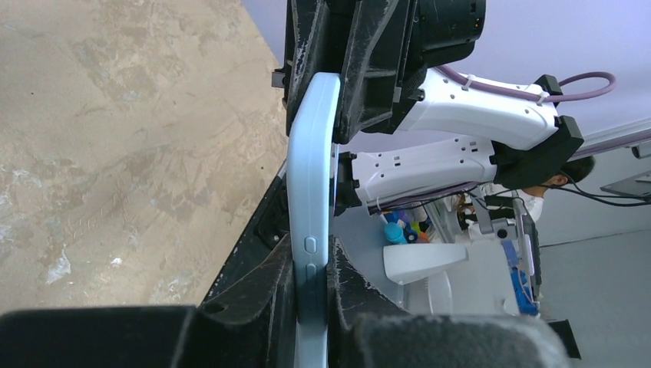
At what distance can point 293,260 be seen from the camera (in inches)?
4.09

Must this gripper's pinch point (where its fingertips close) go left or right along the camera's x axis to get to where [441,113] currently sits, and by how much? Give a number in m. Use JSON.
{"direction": "right", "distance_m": 0.121}

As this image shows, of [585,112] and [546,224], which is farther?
[546,224]

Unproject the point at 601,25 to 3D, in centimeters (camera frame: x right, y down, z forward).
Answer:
(46.9, -27.9, 56.5)

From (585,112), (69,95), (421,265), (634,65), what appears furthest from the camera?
(421,265)

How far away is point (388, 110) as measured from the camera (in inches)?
7.43

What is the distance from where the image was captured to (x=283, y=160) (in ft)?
2.047

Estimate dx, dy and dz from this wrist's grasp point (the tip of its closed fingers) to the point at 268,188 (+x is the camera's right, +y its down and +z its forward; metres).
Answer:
(-0.098, -0.021, 0.414)

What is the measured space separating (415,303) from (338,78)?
1.035m

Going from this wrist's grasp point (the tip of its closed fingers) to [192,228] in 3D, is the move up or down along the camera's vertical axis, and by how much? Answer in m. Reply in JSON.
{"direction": "down", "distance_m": 0.027}

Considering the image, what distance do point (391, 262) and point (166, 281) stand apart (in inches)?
24.32

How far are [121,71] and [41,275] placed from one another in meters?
0.238

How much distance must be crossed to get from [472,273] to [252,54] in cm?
240.2

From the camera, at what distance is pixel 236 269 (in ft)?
1.473

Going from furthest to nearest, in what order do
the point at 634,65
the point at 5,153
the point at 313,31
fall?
the point at 634,65, the point at 5,153, the point at 313,31

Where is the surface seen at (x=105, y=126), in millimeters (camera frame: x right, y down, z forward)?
(-242, -65, 351)

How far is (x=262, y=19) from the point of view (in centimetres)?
67.1

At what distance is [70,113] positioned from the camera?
0.324 m

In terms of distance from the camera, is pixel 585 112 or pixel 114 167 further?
pixel 585 112

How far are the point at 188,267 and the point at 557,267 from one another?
127.37 inches

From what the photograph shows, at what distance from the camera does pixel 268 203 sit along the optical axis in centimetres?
54.4

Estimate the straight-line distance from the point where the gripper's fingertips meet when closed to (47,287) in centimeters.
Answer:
26.8

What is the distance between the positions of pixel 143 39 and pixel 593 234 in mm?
3440

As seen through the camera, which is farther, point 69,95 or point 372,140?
point 372,140

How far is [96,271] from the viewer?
1.009ft

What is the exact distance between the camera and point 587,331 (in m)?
2.345

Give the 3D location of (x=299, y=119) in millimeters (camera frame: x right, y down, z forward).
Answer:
(-9, -19, 95)
